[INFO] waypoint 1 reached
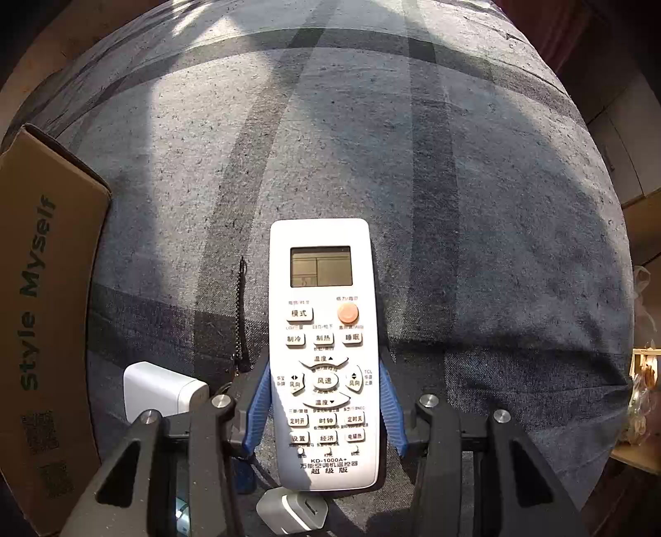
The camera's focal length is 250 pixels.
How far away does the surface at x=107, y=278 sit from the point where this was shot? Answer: 0.136 meters
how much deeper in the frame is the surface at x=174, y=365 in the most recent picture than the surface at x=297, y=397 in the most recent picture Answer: 0.026 meters
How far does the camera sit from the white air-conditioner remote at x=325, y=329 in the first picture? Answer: 0.106 meters
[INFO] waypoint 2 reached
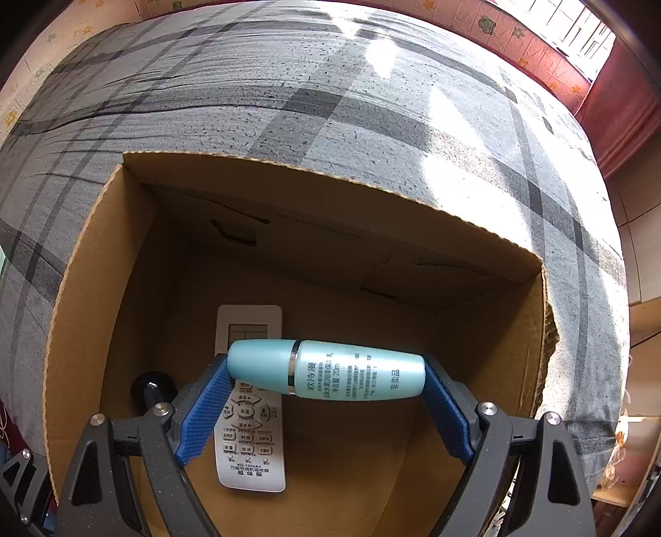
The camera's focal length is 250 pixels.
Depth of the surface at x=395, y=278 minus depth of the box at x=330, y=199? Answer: 0.054 meters
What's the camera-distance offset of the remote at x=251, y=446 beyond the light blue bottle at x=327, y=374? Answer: 0.037 meters
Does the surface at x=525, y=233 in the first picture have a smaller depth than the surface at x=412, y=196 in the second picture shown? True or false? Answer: true
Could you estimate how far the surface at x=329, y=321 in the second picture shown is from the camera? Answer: 0.182 meters
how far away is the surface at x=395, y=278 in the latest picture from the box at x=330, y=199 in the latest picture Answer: 0.072 meters
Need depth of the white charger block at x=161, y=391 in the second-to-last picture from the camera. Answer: 0.105 meters
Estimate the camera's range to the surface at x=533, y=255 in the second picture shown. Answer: 0.084 meters
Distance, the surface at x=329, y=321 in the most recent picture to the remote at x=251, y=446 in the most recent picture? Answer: 0.104 meters
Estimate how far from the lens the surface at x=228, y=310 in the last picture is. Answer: 0.168 meters
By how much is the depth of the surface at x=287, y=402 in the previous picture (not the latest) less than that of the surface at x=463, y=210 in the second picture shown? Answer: 0.116 meters
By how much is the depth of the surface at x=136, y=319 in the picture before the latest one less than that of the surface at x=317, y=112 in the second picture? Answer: 0.101 meters
